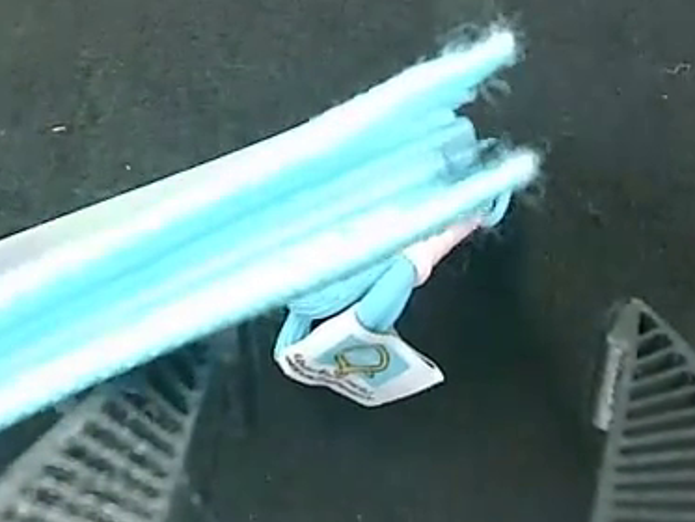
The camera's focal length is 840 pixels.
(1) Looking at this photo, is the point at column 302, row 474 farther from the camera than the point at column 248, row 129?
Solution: No.
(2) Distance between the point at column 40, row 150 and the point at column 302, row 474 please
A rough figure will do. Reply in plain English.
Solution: Just about 5 inches.
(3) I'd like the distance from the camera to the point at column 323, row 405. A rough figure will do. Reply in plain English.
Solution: The depth is 8 inches.
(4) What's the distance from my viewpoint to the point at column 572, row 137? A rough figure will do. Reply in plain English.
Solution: Its depth is about 9 inches.
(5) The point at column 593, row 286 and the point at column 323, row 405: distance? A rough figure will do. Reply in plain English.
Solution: They're about 3 inches apart.
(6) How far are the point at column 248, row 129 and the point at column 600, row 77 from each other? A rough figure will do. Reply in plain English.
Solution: Close to 4 inches.
